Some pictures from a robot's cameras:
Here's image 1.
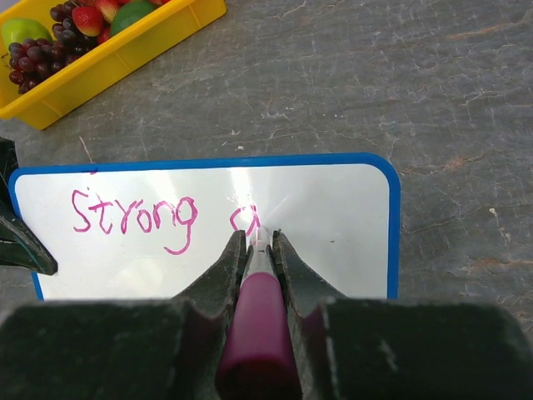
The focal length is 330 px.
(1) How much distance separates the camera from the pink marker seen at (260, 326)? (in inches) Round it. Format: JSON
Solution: {"value_in": 3}
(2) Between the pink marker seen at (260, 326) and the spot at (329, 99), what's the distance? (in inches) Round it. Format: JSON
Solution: {"value_in": 14}
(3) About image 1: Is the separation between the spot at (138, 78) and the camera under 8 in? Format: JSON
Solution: {"value": false}
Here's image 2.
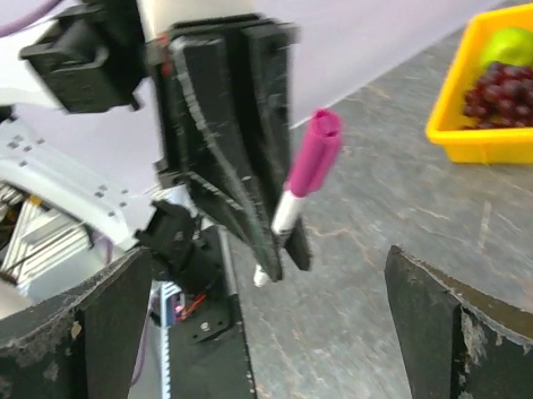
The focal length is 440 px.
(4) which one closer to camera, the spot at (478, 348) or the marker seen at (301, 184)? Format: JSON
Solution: {"value": "spot at (478, 348)"}
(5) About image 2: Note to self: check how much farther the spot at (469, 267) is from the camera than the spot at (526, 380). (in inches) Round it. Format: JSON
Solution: {"value_in": 16}
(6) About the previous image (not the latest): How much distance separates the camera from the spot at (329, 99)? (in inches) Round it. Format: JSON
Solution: {"value_in": 15}
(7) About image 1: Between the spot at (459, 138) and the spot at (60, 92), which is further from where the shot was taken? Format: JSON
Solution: {"value": "spot at (60, 92)"}
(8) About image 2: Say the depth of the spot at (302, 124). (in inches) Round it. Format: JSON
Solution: {"value_in": 31}
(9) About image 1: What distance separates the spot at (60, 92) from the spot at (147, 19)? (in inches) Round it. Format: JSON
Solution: {"value_in": 6}
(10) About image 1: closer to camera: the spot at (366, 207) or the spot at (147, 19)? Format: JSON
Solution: {"value": "spot at (366, 207)"}
